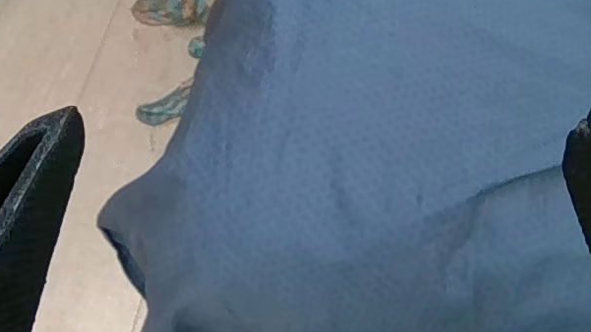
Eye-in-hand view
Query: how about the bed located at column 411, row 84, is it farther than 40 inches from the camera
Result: Nope
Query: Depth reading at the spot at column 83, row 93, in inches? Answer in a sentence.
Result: The z-distance from the camera to the spot at column 83, row 93 is 50.1 inches.
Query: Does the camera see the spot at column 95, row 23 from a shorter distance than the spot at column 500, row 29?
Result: Nope
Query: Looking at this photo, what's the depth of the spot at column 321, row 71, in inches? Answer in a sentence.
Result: The spot at column 321, row 71 lies at roughly 18.0 inches from the camera.
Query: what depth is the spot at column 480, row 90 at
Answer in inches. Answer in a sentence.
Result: The spot at column 480, row 90 is at a depth of 18.0 inches.
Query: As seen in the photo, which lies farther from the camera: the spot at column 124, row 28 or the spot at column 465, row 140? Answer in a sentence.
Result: Of the two, the spot at column 124, row 28 and the spot at column 465, row 140, the farther is the spot at column 124, row 28.
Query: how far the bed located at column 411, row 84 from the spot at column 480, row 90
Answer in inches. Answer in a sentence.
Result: In the real scene, the bed located at column 411, row 84 and the spot at column 480, row 90 are separated by 1.9 inches, point to point.
